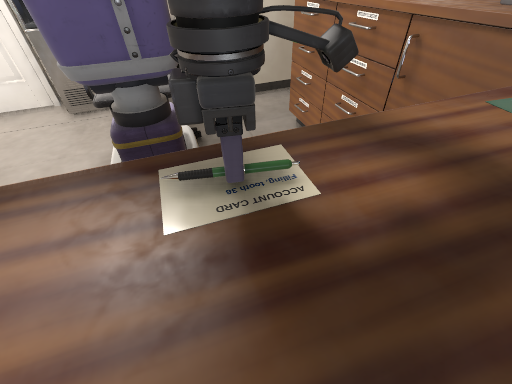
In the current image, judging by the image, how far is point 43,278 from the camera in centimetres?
19.1

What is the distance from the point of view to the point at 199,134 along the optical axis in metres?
1.840

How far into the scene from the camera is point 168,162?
302 millimetres

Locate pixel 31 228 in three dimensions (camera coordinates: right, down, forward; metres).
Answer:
(-0.201, 0.033, 0.230)

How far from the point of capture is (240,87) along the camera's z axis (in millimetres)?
173

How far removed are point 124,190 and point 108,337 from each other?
0.485 feet

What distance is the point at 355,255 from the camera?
19.7cm

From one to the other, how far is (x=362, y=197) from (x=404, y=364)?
0.139 metres

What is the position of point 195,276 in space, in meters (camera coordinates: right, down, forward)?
(-0.044, 0.062, 0.188)

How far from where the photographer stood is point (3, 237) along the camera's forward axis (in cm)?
22.3

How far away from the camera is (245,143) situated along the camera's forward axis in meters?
0.329

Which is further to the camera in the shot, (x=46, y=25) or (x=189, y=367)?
(x=46, y=25)

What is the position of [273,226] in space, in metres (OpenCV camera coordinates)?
(0.015, 0.030, 0.222)

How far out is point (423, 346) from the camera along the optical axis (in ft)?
0.490

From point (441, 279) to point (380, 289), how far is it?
0.045 m

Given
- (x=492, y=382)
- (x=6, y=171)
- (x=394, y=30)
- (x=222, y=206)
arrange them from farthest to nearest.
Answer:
(x=6, y=171)
(x=394, y=30)
(x=222, y=206)
(x=492, y=382)

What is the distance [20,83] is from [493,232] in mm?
3187

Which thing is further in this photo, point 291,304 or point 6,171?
point 6,171

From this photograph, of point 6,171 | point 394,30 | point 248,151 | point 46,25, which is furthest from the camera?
point 6,171

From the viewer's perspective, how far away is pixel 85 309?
0.172 metres

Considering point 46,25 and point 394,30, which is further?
point 394,30

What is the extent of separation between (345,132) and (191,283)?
271 millimetres

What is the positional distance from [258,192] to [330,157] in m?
0.103
